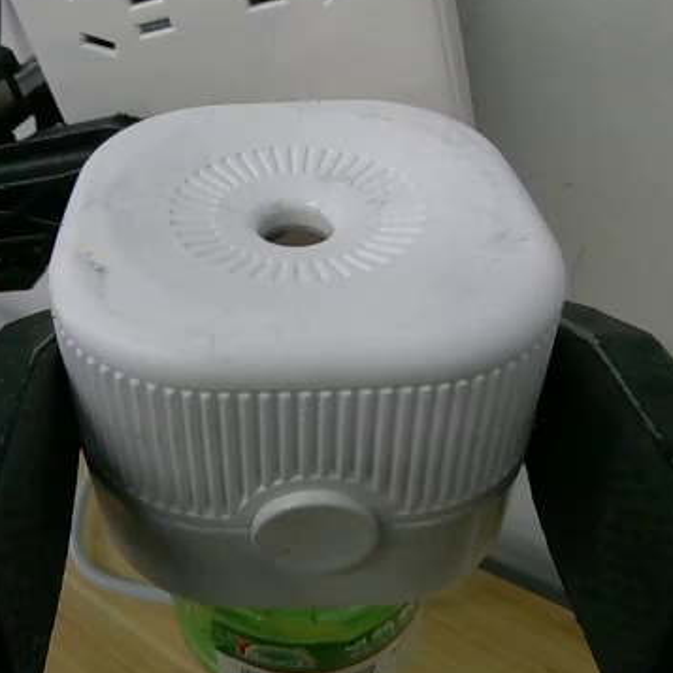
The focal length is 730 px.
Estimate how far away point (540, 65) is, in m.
0.171
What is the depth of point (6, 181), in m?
0.163
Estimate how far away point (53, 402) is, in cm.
8.2
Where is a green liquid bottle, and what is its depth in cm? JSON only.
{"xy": [298, 647], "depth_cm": 9.2}
